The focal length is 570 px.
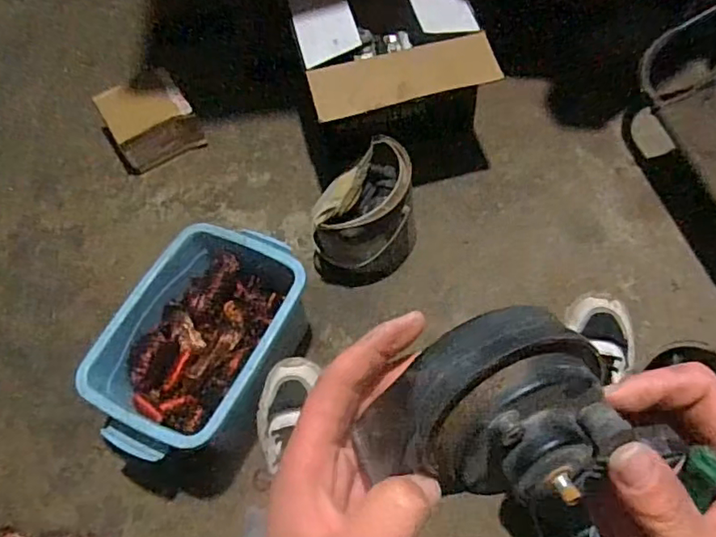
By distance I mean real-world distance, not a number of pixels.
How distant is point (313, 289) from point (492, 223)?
309 mm

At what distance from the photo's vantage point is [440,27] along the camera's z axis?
0.821 meters

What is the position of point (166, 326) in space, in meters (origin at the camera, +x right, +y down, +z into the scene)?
(-0.253, 0.077, 0.785)

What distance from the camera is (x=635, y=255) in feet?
2.801

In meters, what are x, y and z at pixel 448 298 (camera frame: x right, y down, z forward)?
(0.141, 0.045, 0.866)

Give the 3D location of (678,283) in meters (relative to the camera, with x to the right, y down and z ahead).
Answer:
(0.492, 0.023, 0.833)

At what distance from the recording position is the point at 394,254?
2.938 ft

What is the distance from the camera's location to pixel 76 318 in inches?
36.49

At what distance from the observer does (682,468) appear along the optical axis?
215mm

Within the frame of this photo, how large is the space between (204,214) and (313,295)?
251 millimetres

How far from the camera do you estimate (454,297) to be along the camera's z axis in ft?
2.837

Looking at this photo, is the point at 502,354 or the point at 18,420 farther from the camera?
the point at 18,420

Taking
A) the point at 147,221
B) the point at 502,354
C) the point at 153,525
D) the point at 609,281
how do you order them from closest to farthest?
the point at 502,354
the point at 153,525
the point at 609,281
the point at 147,221

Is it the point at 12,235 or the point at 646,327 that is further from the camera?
the point at 12,235

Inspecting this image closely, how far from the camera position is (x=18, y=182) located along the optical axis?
3.418 ft

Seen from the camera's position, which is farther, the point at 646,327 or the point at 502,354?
the point at 646,327

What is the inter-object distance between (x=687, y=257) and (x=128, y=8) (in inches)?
46.96

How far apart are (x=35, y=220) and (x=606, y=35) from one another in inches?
40.31

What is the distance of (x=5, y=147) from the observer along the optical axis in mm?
1075

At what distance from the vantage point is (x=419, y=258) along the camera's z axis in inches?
35.71

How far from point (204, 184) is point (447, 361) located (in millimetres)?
884

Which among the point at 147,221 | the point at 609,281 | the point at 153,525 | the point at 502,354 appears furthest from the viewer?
the point at 147,221

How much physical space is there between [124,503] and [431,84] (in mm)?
703
